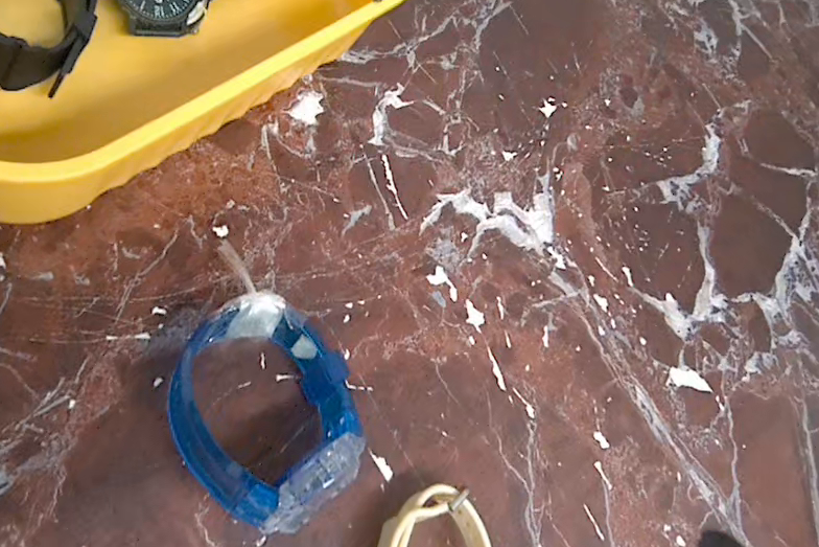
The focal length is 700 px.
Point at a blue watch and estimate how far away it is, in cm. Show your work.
Location: (276, 507)
Edges: (194, 476), (333, 351)
Size in pixels = √((333 - 194)² + (476 - 351)²) = 187 px
Actual size ≈ 6.6 cm
Distance = focal length · actual size / size in pixels = 700 · 6.6 / 187 = 24.7 cm
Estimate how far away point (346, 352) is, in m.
0.302
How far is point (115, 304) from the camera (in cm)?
27.2
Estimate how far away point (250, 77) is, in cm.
26.0
